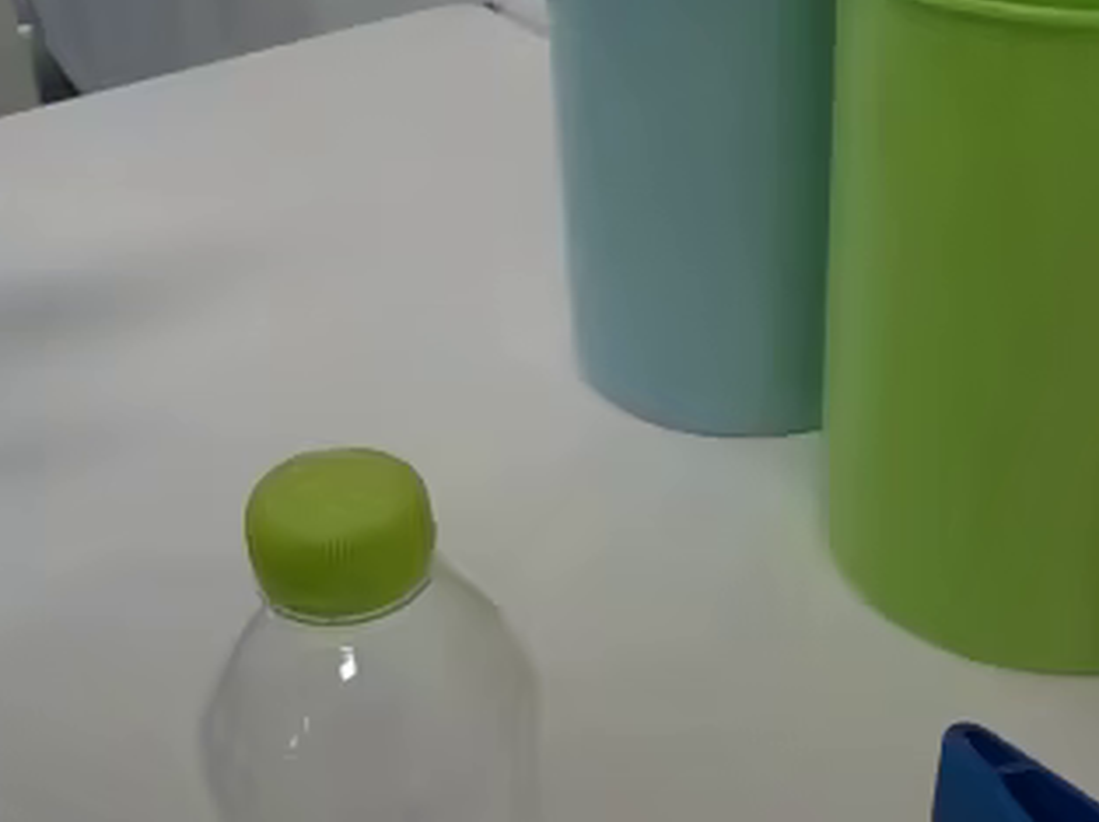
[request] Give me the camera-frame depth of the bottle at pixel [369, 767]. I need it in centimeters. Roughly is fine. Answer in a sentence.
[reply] From where the picture was taken, the bottle at pixel [369, 767] is about 23 cm away.
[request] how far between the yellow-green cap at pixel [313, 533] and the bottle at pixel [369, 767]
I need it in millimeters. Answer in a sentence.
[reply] The distance separating the yellow-green cap at pixel [313, 533] and the bottle at pixel [369, 767] is roughly 42 mm.
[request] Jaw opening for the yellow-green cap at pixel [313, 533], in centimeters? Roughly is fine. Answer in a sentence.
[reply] A gripper closing on the yellow-green cap at pixel [313, 533] needs an opening of about 3 cm.
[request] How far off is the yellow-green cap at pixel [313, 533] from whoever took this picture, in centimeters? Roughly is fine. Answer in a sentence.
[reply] The distance between the lens and the yellow-green cap at pixel [313, 533] is 22 cm.
